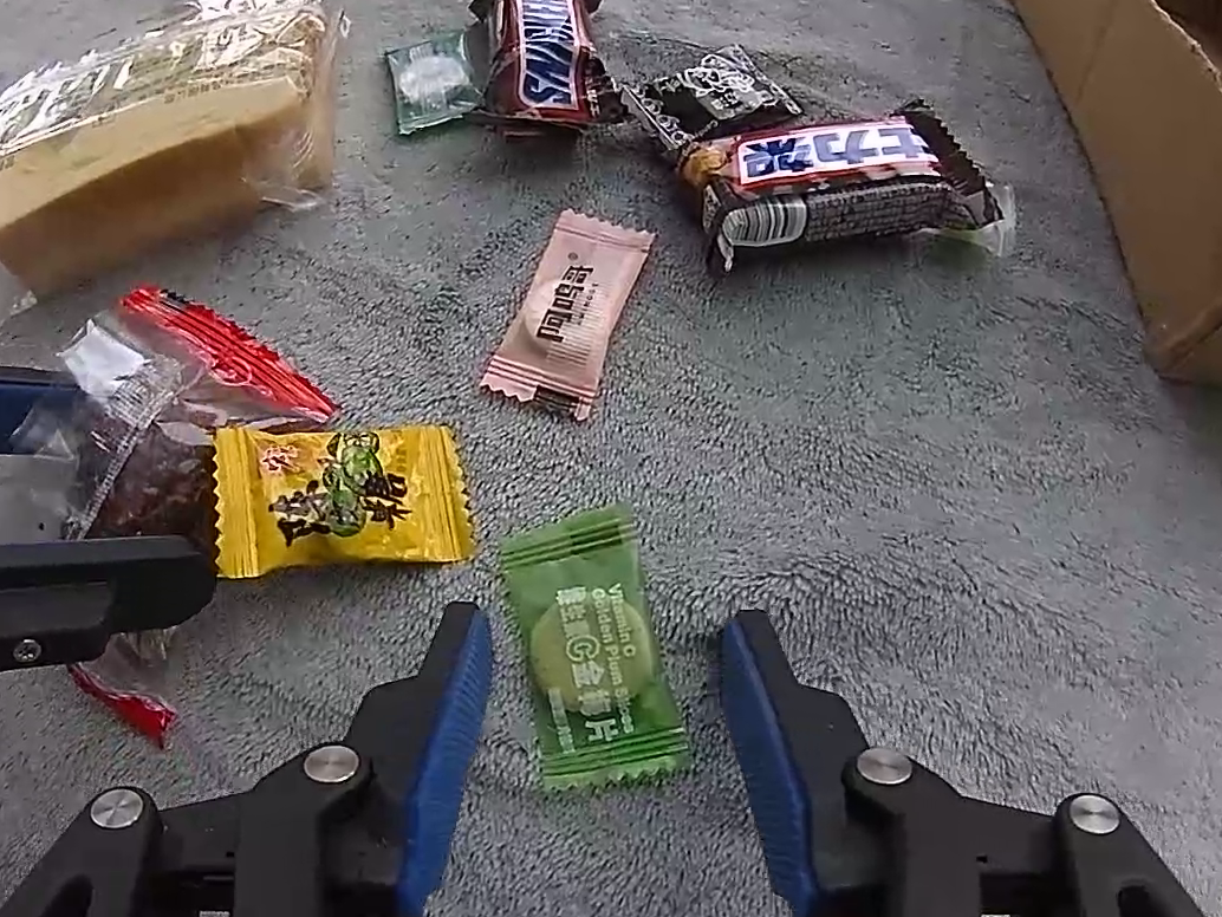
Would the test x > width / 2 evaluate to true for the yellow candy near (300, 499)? no
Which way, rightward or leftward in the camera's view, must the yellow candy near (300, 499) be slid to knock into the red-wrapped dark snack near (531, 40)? rightward
